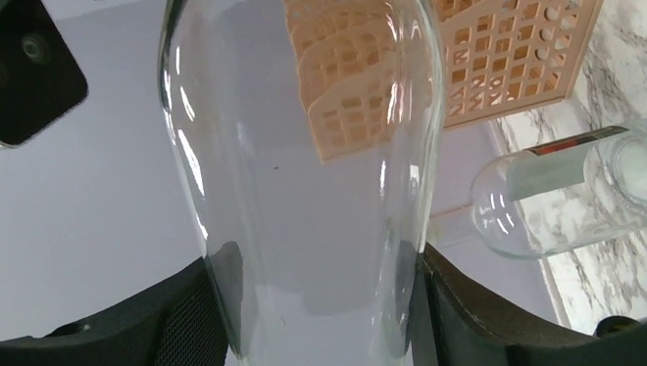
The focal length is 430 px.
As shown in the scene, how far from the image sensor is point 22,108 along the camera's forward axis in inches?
5.35

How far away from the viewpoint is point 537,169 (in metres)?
0.324

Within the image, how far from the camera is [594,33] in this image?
38.5 cm

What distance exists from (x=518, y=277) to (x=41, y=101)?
639 mm

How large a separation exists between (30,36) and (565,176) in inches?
13.20

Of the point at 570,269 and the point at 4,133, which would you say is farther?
the point at 570,269

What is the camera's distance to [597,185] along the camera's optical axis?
33.0cm

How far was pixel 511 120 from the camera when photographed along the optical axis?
59.2 cm

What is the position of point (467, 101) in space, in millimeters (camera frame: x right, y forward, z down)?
(145, 423, -82)

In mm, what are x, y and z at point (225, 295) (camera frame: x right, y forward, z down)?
(-26, 115, 30)

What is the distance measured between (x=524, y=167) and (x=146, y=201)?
0.561 meters

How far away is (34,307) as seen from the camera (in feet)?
2.148

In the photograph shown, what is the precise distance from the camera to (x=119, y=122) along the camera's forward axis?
70.9 cm

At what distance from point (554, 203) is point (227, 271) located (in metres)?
0.284

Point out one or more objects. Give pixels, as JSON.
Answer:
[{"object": "clear empty wine bottle", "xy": [307, 142]}]

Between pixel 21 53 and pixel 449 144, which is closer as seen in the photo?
pixel 21 53

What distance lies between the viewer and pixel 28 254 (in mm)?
672

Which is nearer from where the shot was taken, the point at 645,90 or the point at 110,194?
the point at 645,90
